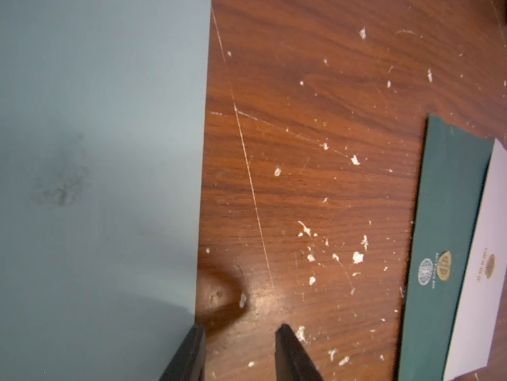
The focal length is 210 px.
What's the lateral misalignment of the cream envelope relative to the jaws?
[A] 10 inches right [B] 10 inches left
A
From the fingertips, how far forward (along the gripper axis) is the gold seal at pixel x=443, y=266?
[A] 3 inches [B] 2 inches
A
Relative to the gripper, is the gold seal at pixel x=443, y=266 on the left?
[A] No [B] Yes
A
